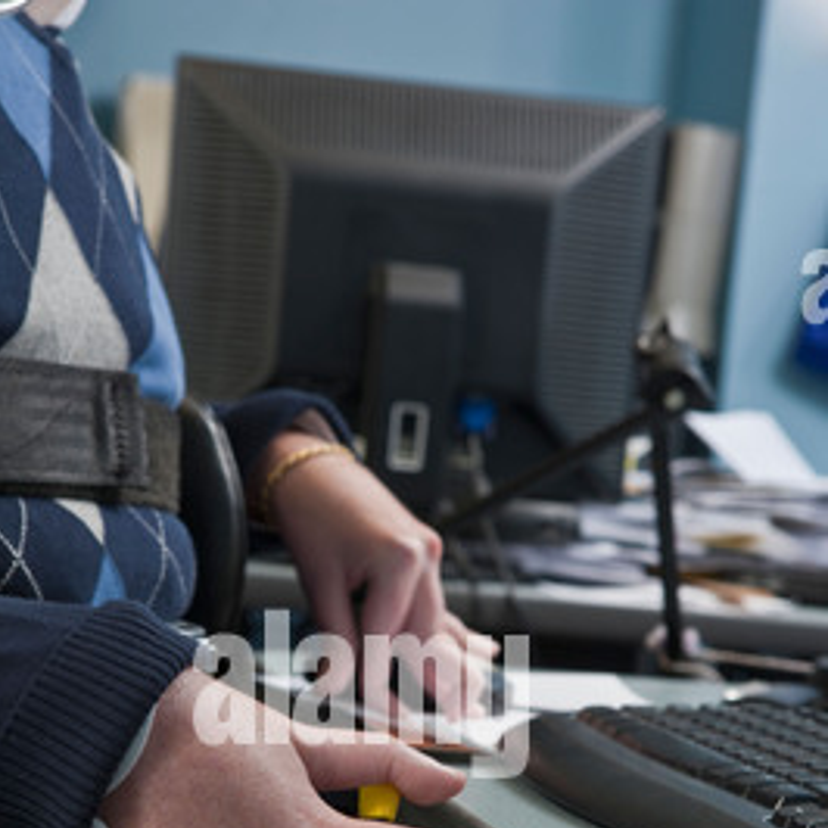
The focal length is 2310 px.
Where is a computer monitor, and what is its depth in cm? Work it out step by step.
Position in the image: (412, 263)
Endpoints: (175, 175), (630, 343)
Apparent span = √((630 - 175)² + (343 - 175)²) = 485 px
Physical span ≈ 40.0 cm
Depth = focal length · physical span / apparent span = 2310 · 40.0 / 485 = 190.5 cm
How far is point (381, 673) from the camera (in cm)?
126.7
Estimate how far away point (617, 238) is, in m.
1.95
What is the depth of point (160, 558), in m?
1.12
